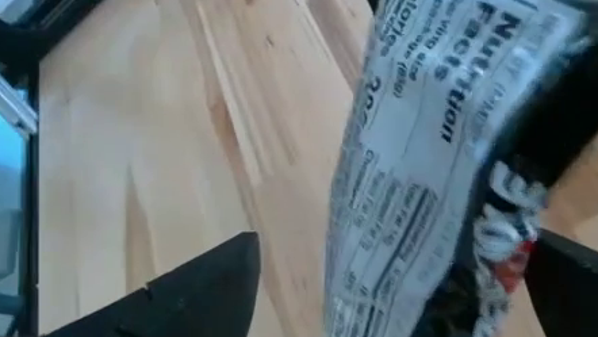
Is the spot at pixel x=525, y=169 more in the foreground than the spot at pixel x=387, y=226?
yes
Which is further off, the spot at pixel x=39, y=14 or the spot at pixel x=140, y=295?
spot at pixel x=39, y=14
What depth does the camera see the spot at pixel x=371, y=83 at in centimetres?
9.8
